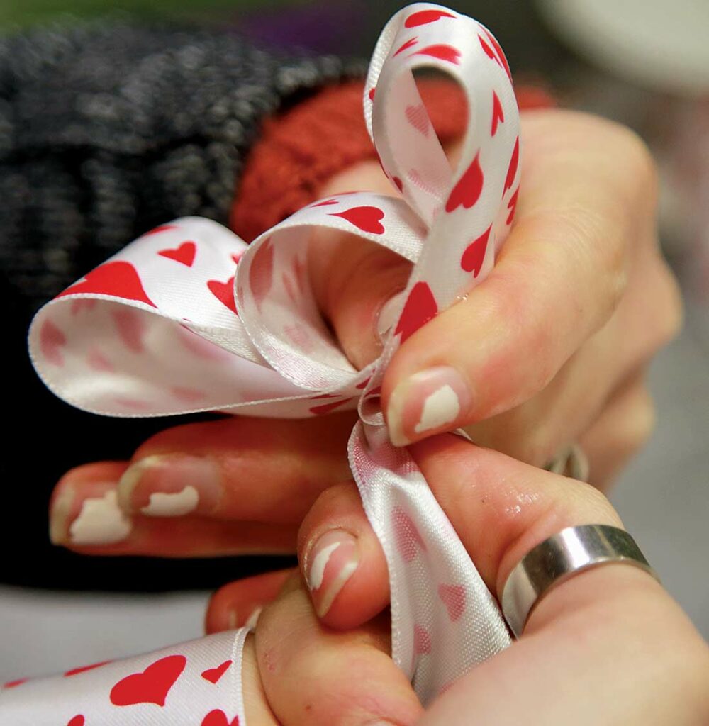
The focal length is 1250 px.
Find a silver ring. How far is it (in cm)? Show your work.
Position in the image: (564, 566)
Edges: (502, 598), (627, 533)
Apparent span = sqrt((627 - 502)^2 + (598 - 533)^2) = 141 px
Actual span ≈ 2.0 cm
Depth = focal length * actual span / apparent span = 1250 * 2.0 / 141 = 17.7 cm
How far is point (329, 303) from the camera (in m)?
0.23
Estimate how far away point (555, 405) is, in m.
0.24
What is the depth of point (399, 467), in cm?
19.3
